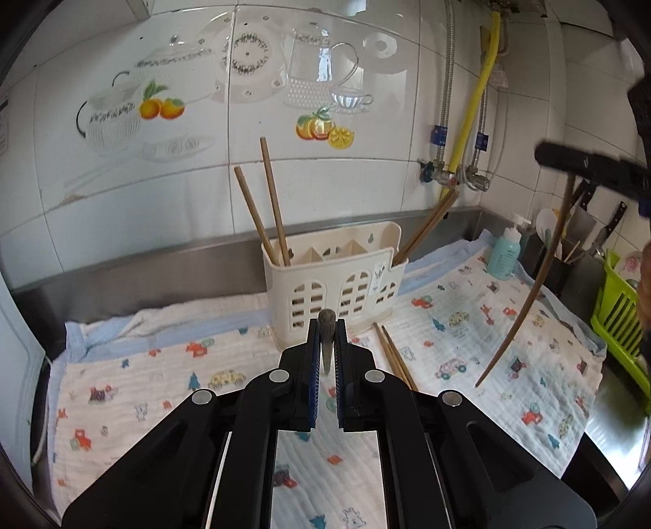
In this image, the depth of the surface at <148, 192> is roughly 27.4 centimeters.
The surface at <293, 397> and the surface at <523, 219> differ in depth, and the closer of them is the surface at <293, 397>.
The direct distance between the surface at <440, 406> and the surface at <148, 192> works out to 38.3 centimeters.
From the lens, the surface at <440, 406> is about 5.8 centimeters away.
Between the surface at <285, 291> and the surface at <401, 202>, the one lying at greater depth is the surface at <401, 202>.
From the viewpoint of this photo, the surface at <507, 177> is 52.4 centimeters away.
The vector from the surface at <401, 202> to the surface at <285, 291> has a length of 33.7 centimeters.
